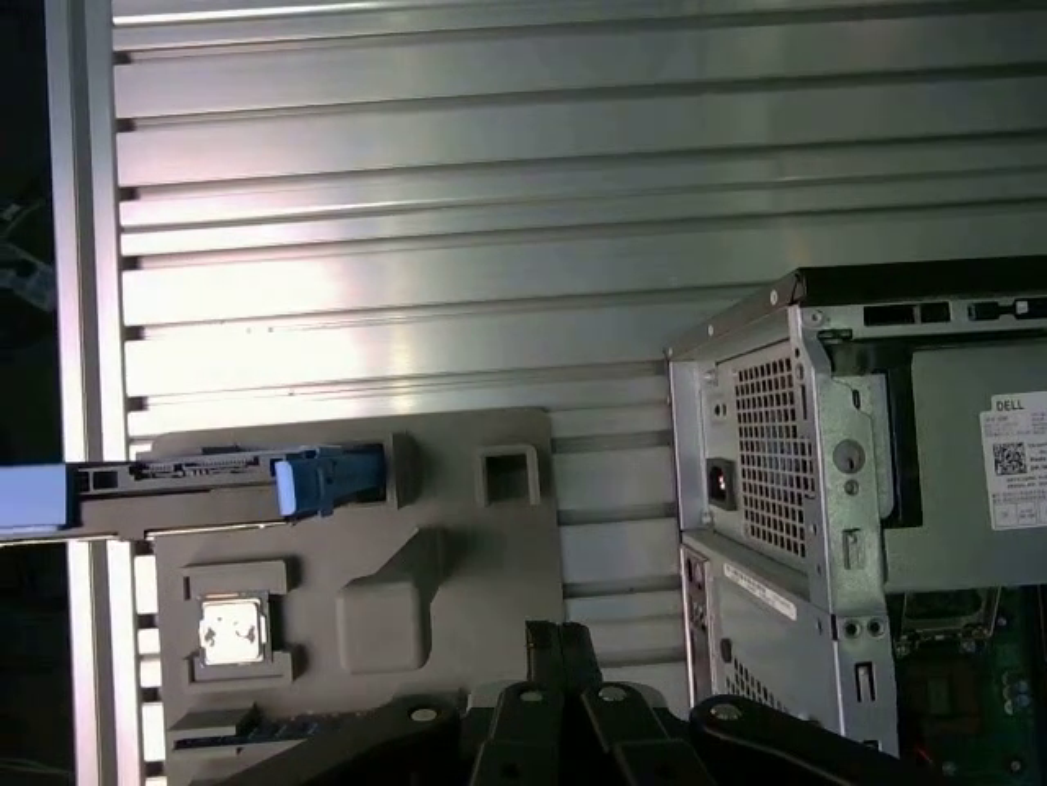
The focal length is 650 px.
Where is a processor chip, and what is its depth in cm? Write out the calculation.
Position in the image: (234, 623)
Edges: (233, 596), (233, 664)
Span in pixels = 664 - 596 = 68 px
True span ≈ 3.5 cm
Distance from the camera = focal length × true span / span in pixels = 650 × 3.5 / 68 = 33.5 cm
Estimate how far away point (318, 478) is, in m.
0.214
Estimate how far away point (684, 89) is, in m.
0.372
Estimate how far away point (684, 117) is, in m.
0.371
